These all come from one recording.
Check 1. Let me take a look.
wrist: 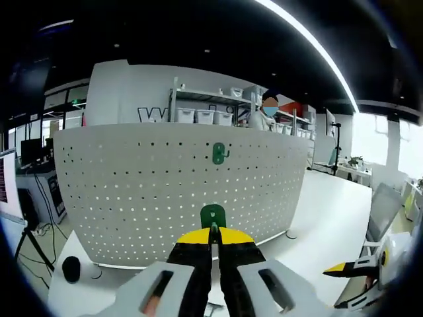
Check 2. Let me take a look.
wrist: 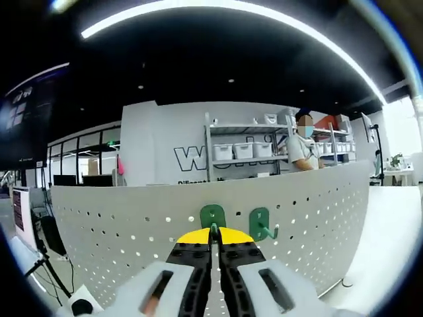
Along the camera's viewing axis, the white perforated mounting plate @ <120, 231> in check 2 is 13 centimetres out.
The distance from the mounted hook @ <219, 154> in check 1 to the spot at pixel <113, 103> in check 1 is 270 centimetres.
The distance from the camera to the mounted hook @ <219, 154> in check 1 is 28 centimetres.
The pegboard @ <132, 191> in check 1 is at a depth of 23 centimetres.
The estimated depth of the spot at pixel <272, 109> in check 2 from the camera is 292 centimetres.
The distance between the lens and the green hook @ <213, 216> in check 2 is 13 centimetres.
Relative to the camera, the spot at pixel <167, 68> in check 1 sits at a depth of 225 centimetres.
